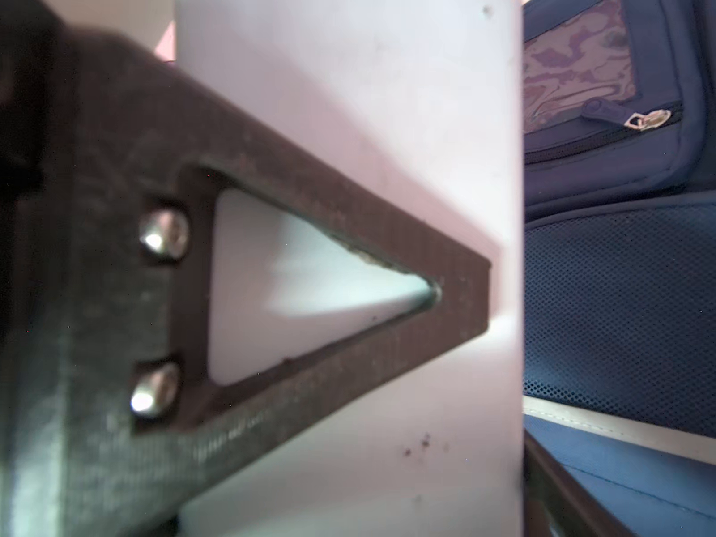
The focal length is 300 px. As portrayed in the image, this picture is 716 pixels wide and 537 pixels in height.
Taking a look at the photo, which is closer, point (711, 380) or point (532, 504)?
point (532, 504)

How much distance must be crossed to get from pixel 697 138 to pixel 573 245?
0.077 metres

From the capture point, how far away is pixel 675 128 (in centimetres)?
15.9

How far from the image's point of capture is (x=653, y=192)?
15.6 centimetres

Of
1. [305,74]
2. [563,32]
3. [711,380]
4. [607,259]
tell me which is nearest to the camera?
[305,74]

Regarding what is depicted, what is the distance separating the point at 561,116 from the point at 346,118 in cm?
21.5

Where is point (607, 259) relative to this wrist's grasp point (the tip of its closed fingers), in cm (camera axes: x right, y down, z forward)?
(12.9, -5.3, 5.9)

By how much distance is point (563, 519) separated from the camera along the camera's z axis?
61 millimetres

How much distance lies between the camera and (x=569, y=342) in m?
0.159

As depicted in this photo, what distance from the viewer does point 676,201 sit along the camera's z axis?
0.141 m

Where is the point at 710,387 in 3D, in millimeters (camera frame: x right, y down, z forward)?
(148, 47, 125)

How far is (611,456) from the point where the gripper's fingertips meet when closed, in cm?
12.9

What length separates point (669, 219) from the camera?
0.463 ft

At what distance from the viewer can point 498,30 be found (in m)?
0.066

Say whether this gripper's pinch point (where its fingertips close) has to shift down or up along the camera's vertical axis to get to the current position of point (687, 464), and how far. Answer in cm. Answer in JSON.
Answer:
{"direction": "down", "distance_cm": 2.7}

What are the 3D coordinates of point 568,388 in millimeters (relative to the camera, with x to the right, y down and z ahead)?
(109, 58, 156)

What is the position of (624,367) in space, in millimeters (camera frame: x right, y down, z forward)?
(129, 44, 144)

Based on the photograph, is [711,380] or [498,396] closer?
[498,396]

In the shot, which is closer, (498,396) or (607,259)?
(498,396)

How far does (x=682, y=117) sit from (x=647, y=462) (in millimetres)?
165

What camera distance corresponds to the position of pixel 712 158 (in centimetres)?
14.5

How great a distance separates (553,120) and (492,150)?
0.634ft

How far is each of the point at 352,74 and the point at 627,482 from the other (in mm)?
190

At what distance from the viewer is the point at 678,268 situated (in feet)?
0.454

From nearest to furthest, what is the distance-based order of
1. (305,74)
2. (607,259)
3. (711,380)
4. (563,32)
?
(305,74) → (711,380) → (607,259) → (563,32)

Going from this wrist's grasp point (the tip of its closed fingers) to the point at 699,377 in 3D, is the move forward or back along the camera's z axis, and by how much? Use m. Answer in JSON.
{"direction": "forward", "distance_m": 0.033}

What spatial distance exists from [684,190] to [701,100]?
1.99 inches
